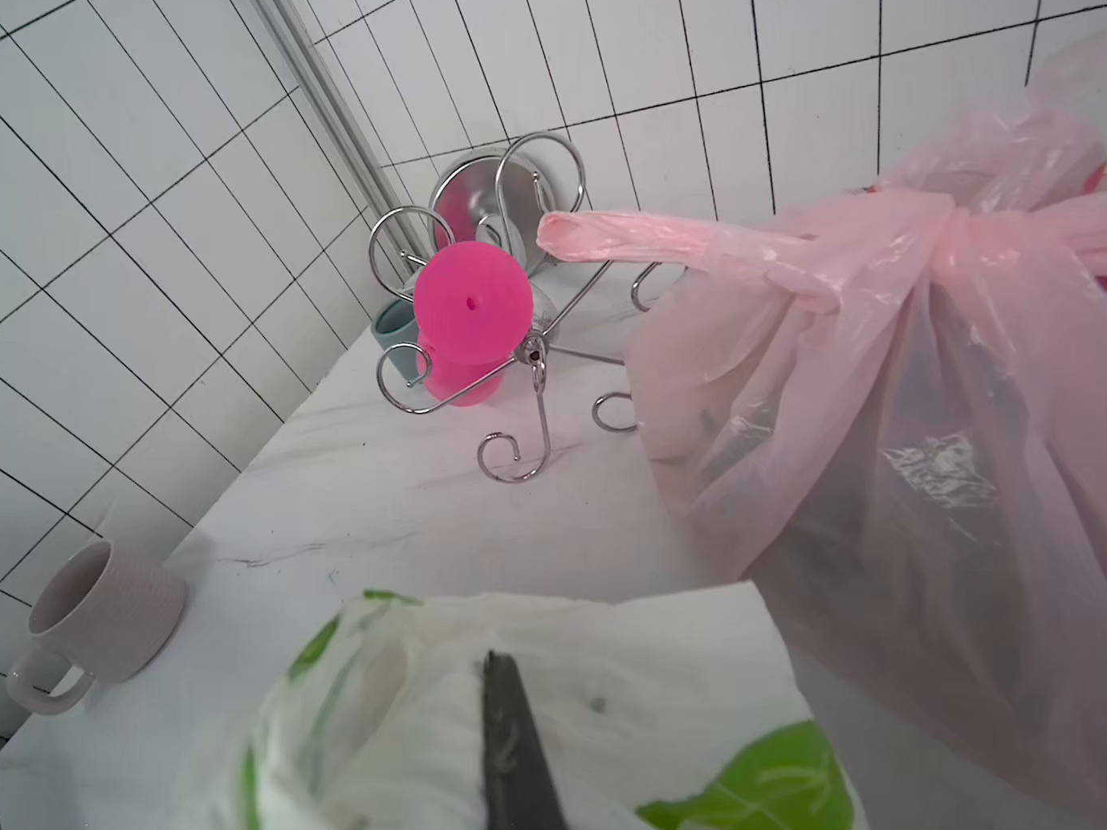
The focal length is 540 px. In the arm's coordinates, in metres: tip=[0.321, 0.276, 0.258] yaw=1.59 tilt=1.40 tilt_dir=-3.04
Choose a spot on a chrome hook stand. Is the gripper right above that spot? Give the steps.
Chrome hook stand: at (529, 347)
Going straight down, the gripper lands at: (487, 689)
Error right in the picture ≈ -0.019 m (measured parallel to the ground, though from here the point appears right of the landing spot)
Error up in the picture ≈ 0.254 m
Picture right, in the arm's axes = (cos(yaw), sin(yaw)) = (cos(1.59), sin(1.59)) = (-0.019, 1.000)
Picture up, in the arm's axes = (-sin(yaw), cos(yaw)) = (-1.000, -0.019)
Move = error right × picture right + error up × picture up = -0.019 × (-0.019, 1.000) + 0.254 × (-1.000, -0.019) = (-0.254, -0.024) m
Target = tip + move = (0.321, 0.276) + (-0.254, -0.024) = (0.067, 0.252) m
Length of the move = √((-0.254)² + (-0.024)²) = 0.255 m
Lined up (within 0.02 m)? 0.255 ≥ 0.02, so no
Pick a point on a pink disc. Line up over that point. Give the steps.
Pink disc: at (470, 287)
Going straight down, the gripper lands at: (487, 689)
Error right in the picture ≈ -0.040 m
Error up in the picture ≈ 0.268 m
Picture right, in the arm's axes = (cos(yaw), sin(yaw)) = (cos(1.59), sin(1.59)) = (-0.019, 1.000)
Picture up, in the arm's axes = (-sin(yaw), cos(yaw)) = (-1.000, -0.019)
Move = error right × picture right + error up × picture up = -0.040 × (-0.019, 1.000) + 0.268 × (-1.000, -0.019) = (-0.267, -0.045) m
Target = tip + move = (0.321, 0.276) + (-0.267, -0.045) = (0.054, 0.231) m
Length of the move = √((-0.267)² + (-0.045)²) = 0.271 m
Already lined up (within 0.02 m)? 0.271 ≥ 0.02, so no
